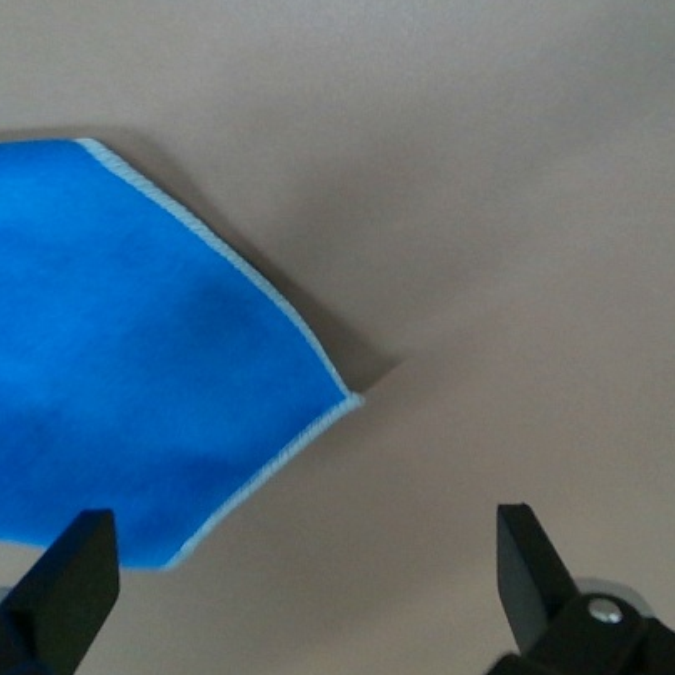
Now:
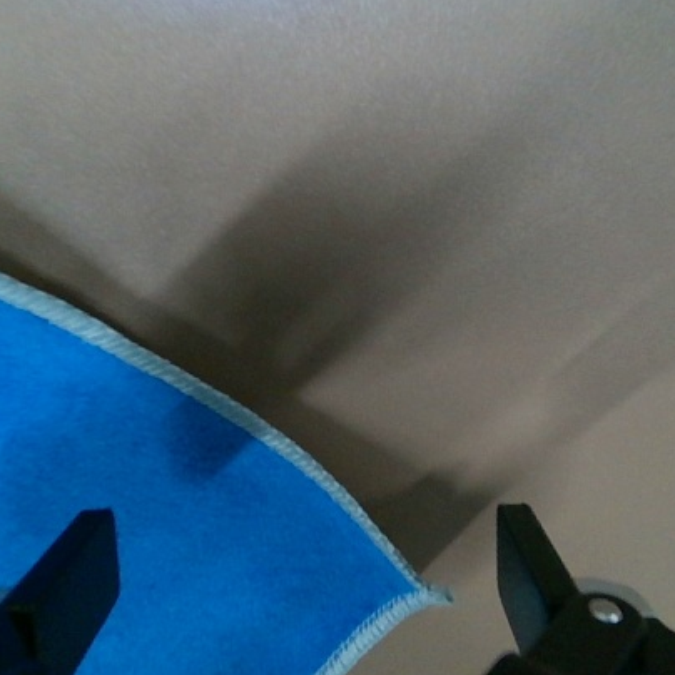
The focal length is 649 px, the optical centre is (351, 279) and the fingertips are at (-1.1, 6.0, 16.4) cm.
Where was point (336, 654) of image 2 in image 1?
[296, 438]
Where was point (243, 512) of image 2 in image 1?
[256, 345]
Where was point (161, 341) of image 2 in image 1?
[231, 240]
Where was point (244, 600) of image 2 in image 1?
[248, 399]
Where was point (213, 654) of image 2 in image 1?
[225, 430]
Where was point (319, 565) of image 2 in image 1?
[293, 383]
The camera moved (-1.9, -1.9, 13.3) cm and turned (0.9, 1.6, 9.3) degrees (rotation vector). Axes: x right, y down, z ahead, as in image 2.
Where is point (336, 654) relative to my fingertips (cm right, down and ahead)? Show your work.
In image 1: (296, 438)
Lens distortion: small
Corrected for the turn = (296, 438) rotated by (-0.9, -1.6, -9.3) degrees = (305, 457)
Disparity in y = 457 − 654 = -197 px
Pixels from centre = 457 − 279 = 178 px
Depth = (focal length × move down − pixels from centre × move ahead) / disparity = (649 × (-1.9) − 178 × 13.3) / (-197) = (-1233.1 − 2367.4) / (-197) = -3600.5 / (-197) = 18.3 cm
Right of the camera = (x − centre x) × depth / focal length = (336 − 351) × 18.3 / 649 = -0.4 cm
Down from the camera = (y − centre y) × depth / focal length = (654 − 279) × 18.3 / 649 = 10.6 cm
Offset = (right, down, depth) − fingertips = (-0.4, 10.6, 18.3) − (-1.1, 6.0, 16.4) = (0.7, 4.6, 1.9) cm
Is that point where the fingertips would close? no
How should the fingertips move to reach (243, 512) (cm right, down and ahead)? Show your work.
In image 1: (256, 345)
Lens distortion: small
Corrected for the turn = (256, 345) rotated by (-0.9, -1.6, -9.3) degrees = (250, 372)
Disparity in y = 372 − 512 = -140 px
Pixels from centre = 372 − 279 = 93 px
Depth = (focal length × move down − pixels from centre × move ahead) / disparity = (649 × (-1.9) − 93 × 13.3) / (-140) = (-1233.1 − 1236.9) / (-140) = -2470 / (-140) = 17.6 cm
Right of the camera = (x − centre x) × depth / focal length = (243 − 351) × 17.6 / 649 = -2.9 cm
Down from the camera = (y − centre y) × depth / focal length = (512 − 279) × 17.6 / 649 = 6.3 cm
Offset = (right, down, depth) − fingertips = (-2.9, 6.3, 17.6) − (-1.1, 6.0, 16.4) = (-1.8, 0.3, 1.2) cm
Is that point where the fingertips would close? maybe
